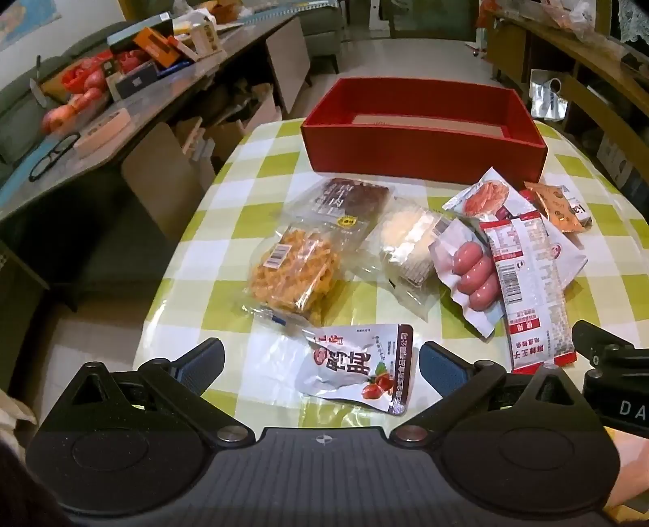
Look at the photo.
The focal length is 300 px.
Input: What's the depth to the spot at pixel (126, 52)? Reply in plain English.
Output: Maybe 510 millimeters.
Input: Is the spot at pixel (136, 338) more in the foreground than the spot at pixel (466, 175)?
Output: nope
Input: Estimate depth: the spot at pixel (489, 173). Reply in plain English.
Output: I'd say 253 millimeters.
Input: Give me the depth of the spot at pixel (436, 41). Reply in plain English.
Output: The spot at pixel (436, 41) sits about 1652 millimeters away.
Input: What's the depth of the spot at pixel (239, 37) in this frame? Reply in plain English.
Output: About 678 millimeters from the camera.
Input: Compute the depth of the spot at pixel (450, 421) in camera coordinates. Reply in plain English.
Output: About 63 millimeters.
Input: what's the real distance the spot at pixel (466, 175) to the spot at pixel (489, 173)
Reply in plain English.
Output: My estimate is 50 millimeters.
